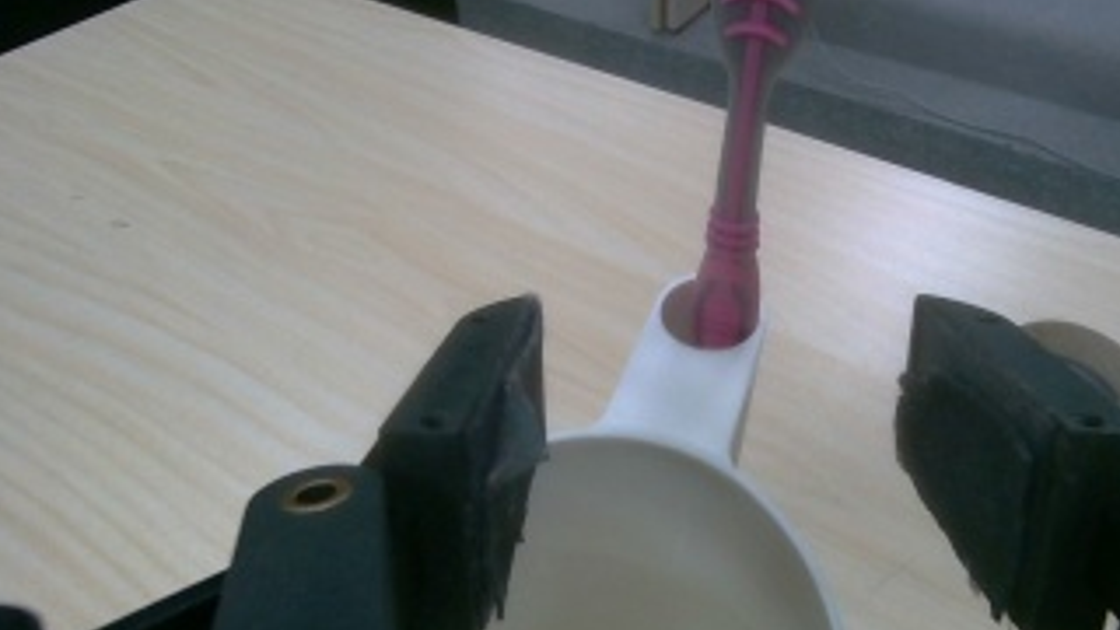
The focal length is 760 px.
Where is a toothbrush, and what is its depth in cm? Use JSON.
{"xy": [754, 8], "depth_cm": 9.9}
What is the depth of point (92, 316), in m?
0.281
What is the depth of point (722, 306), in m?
0.138
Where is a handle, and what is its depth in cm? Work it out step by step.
Location: (680, 397)
Edges: (636, 353), (751, 381)
Apparent span = √((751 − 636)² + (381 − 353)²) = 118 px
Actual span ≈ 2.1 cm
Distance from the camera = focal length × actual span / apparent span = 760 × 2.1 / 118 = 13.5 cm
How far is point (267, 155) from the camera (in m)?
0.347
